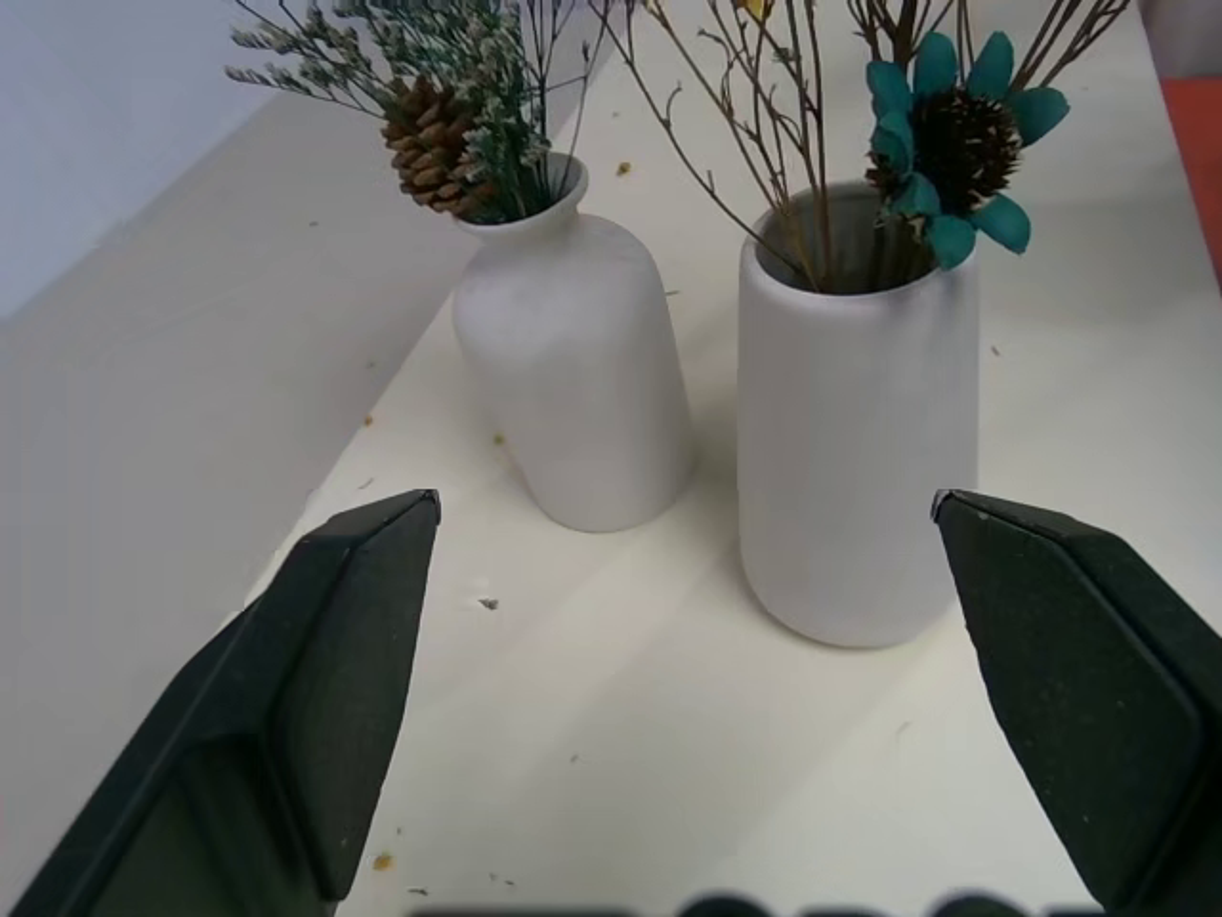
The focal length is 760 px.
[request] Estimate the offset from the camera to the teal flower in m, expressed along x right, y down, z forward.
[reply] [0.066, -0.063, 0.146]
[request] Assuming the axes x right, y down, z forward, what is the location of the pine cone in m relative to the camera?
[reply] [-0.049, -0.087, 0.195]
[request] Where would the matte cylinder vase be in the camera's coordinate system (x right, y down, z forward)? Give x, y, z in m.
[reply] [-0.015, -0.045, 0.231]
